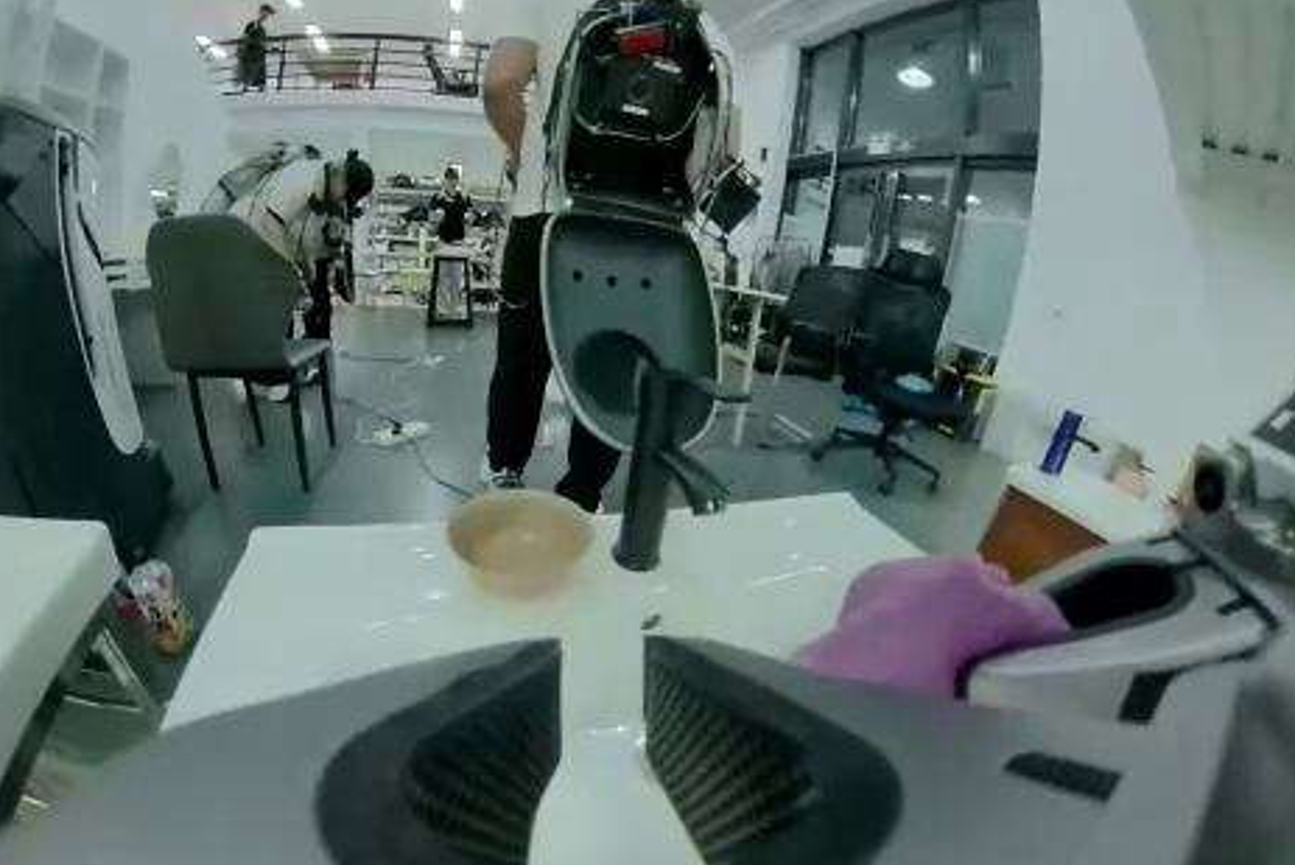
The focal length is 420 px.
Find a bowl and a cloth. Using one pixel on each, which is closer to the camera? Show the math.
Bowl: pixel (527, 544), depth ≈ 34.6 cm
Cloth: pixel (932, 628), depth ≈ 11.1 cm
Compare the depths: 11.1 < 34.6
Answer: cloth
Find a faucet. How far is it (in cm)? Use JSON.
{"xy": [647, 466], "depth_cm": 31.8}
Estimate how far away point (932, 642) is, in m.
0.109
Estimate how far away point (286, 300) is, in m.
0.845
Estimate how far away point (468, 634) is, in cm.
27.1
